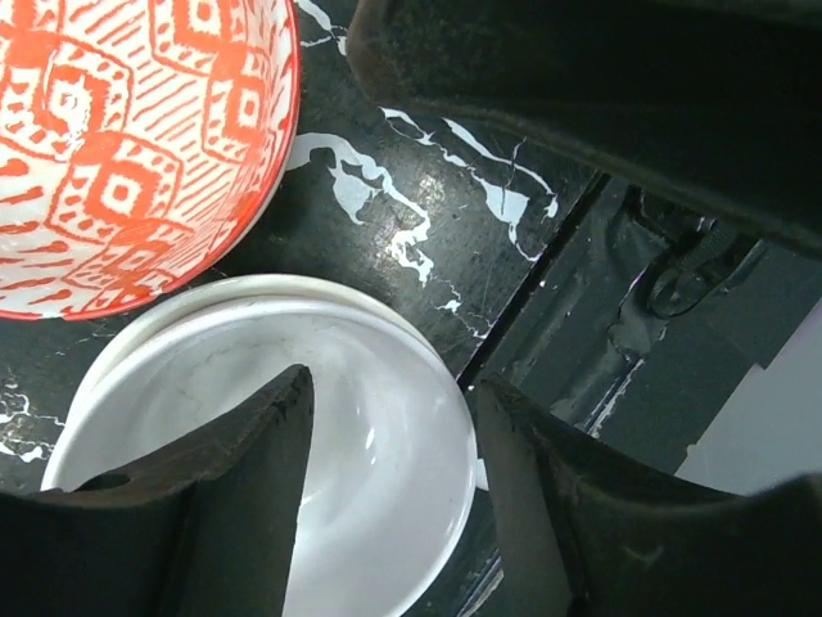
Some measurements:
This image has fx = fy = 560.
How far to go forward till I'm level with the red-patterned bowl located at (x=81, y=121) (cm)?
7 centimeters
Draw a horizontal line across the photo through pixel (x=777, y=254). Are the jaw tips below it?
yes
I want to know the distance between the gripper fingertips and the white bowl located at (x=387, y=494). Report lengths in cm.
4 centimeters
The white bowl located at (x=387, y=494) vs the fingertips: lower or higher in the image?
lower
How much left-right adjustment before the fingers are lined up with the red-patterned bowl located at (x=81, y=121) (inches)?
4 inches left
